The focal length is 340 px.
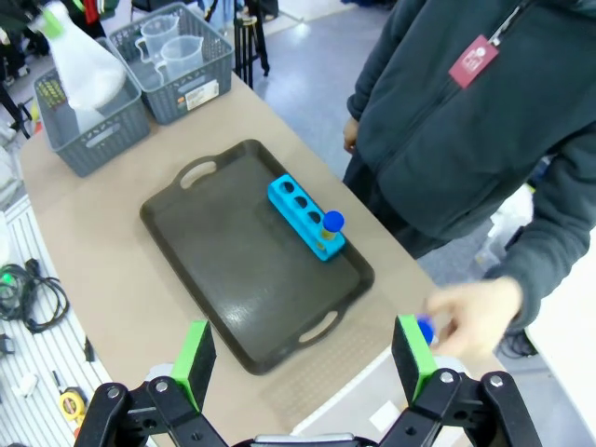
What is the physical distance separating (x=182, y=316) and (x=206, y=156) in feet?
1.029

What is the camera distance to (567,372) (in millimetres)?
577

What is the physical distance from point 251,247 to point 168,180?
23.4cm

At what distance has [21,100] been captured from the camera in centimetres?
175.9

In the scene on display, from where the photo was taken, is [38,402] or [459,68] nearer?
[459,68]

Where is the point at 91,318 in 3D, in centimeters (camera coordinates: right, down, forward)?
(-39.3, 16.8, 54.3)

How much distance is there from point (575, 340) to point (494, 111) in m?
0.647

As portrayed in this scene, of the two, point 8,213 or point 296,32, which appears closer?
point 8,213

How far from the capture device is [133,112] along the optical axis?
2.000 ft

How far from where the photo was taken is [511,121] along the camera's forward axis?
0.395 meters

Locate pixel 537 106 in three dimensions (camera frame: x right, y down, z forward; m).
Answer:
(0.321, -0.165, 0.353)

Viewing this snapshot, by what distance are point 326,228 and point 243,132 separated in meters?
0.331

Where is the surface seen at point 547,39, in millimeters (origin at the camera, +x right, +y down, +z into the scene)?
(318, -243, 298)

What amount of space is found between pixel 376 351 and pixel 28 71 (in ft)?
9.873

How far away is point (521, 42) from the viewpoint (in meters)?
0.329

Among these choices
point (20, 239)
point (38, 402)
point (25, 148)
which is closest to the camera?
point (38, 402)

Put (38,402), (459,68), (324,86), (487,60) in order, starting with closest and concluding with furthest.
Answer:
(487,60) < (459,68) < (38,402) < (324,86)

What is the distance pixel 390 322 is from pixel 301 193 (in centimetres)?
29.0

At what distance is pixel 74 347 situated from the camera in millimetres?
630

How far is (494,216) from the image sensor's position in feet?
5.745

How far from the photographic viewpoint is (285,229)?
0.640m

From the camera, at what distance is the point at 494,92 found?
15.51 inches

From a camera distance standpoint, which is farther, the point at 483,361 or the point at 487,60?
the point at 483,361
